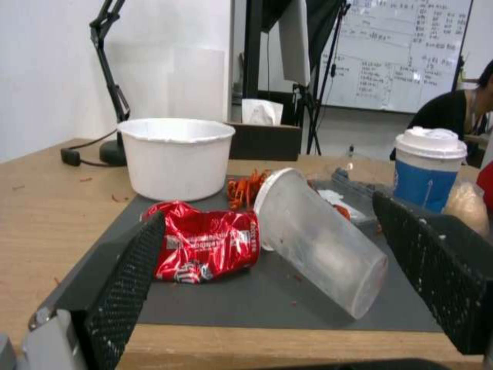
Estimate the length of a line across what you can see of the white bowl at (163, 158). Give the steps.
Physical size ≈ 18.1 cm
Edges: (126, 158), (228, 160)
Apparent size = √((228 - 126)² + (160 - 158)²) = 102 px
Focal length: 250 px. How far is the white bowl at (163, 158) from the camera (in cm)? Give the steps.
Depth = focal length × physical size / apparent size = 250 × 18.1 / 102 = 44.4 cm
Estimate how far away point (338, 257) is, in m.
0.240
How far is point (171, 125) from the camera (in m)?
0.589
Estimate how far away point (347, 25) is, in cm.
235.7
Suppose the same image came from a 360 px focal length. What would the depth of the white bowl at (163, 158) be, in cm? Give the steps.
Depth = focal length × physical size / apparent size = 360 × 18.1 / 102 = 63.9 cm
